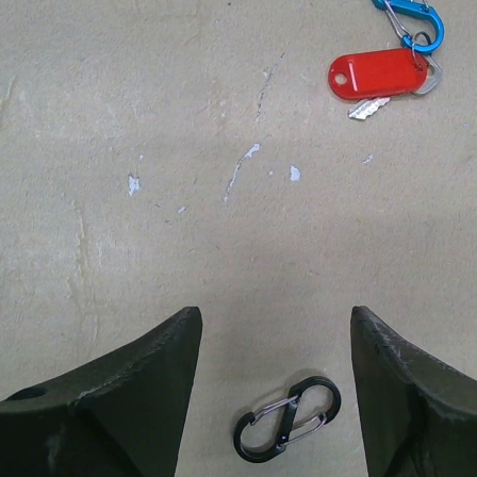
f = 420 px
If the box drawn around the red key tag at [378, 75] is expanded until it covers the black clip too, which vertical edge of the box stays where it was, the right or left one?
Right

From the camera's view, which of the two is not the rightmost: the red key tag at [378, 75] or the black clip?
The black clip

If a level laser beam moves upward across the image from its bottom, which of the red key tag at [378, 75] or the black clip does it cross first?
The black clip

